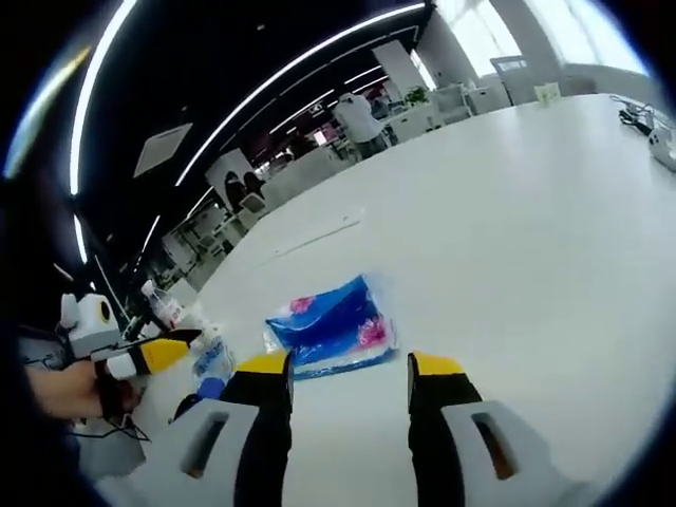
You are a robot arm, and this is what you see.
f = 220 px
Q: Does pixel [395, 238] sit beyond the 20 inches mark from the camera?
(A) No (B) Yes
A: (A) No
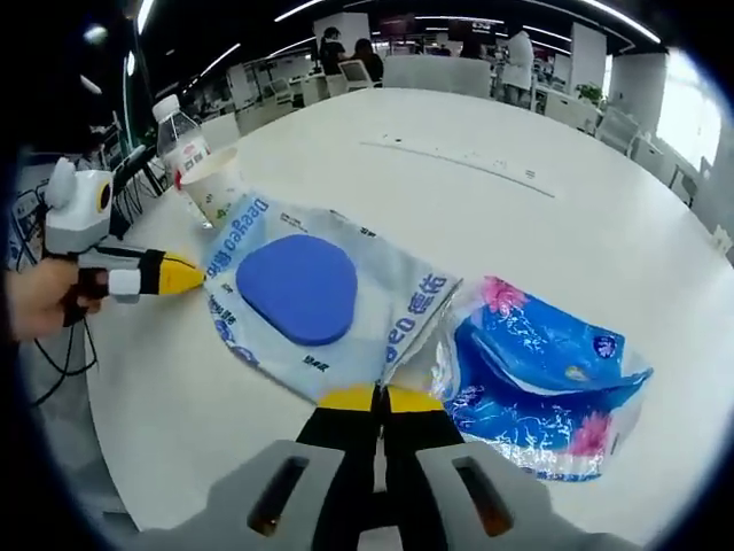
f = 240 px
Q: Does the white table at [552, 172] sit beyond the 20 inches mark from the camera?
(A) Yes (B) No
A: (B) No
